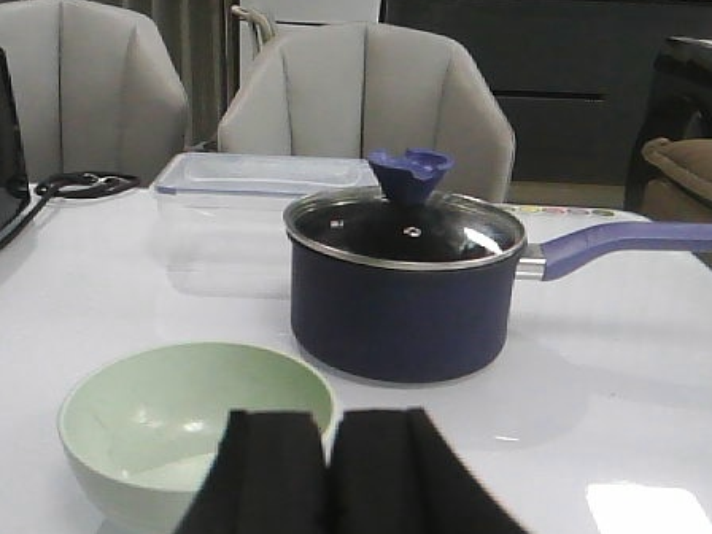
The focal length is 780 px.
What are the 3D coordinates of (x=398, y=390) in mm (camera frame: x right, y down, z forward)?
(28, 82, 526)

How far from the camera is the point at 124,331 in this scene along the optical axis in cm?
57.9

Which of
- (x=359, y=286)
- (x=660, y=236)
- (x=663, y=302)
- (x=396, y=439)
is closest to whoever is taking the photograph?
(x=396, y=439)

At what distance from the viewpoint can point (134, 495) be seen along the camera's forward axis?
1.099ft

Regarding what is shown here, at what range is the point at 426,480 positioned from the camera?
96 mm

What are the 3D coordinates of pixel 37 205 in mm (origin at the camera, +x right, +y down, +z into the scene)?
(-324, -62, 783)

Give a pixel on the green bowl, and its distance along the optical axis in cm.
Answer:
(194,426), 45.6 cm

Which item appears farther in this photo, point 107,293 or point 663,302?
point 663,302

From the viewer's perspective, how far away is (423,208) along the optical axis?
55.1 cm

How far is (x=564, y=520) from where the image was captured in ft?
1.367

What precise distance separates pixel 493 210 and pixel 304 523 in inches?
20.49

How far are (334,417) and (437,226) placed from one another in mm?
186

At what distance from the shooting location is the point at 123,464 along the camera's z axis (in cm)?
42.2

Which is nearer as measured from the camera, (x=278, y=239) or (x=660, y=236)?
(x=660, y=236)

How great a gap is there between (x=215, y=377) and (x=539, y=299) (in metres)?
0.334

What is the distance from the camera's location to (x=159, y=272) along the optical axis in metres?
0.689

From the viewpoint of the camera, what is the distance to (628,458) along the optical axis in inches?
18.62

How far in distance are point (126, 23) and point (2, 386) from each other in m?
1.236
